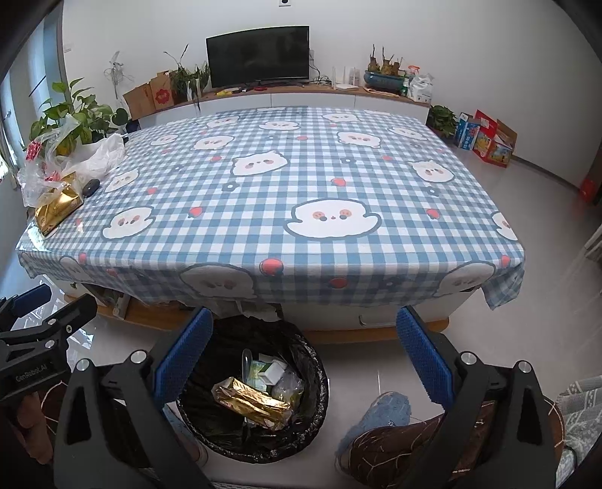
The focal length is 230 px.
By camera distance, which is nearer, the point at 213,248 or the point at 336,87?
the point at 213,248

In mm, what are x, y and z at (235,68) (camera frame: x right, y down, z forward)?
(-517, -1275, 1255)

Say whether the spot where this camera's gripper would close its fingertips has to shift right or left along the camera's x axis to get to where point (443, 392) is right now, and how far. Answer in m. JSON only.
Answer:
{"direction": "right", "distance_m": 0.045}

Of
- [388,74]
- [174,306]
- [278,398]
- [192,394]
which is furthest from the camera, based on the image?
[388,74]

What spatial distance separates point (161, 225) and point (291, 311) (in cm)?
27.1

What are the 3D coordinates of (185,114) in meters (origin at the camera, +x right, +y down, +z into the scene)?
(-0.910, -0.979, 1.366)

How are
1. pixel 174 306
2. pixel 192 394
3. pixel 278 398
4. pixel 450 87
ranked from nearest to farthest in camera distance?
pixel 192 394 → pixel 278 398 → pixel 174 306 → pixel 450 87

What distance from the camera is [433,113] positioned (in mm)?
1426

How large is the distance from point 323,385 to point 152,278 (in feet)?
1.047

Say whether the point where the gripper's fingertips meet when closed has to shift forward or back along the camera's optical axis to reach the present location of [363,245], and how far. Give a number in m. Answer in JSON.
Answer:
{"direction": "forward", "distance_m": 0.147}

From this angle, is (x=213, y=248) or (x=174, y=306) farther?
(x=174, y=306)

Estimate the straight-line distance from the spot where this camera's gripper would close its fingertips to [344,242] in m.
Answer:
0.162

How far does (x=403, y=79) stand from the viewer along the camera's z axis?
127.4 cm

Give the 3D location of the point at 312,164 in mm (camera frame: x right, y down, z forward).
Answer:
(10, -145, 400)

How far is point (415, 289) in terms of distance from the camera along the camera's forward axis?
0.950 ft

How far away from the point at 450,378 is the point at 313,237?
9.31 inches

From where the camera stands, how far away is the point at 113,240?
0.280 m

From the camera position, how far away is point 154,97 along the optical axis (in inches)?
47.23

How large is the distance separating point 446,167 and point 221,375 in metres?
0.713

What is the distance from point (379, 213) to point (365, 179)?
8.5 centimetres

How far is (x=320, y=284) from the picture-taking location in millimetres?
276

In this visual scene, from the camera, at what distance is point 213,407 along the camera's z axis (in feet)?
1.256

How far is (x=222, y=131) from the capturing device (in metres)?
0.526

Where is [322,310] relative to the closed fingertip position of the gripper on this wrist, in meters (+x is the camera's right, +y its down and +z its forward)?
(0.027, 0.086, 0.293)

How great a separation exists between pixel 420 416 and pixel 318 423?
1.348 feet

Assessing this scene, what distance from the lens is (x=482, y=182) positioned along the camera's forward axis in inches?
51.42

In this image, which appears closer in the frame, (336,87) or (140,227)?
(140,227)
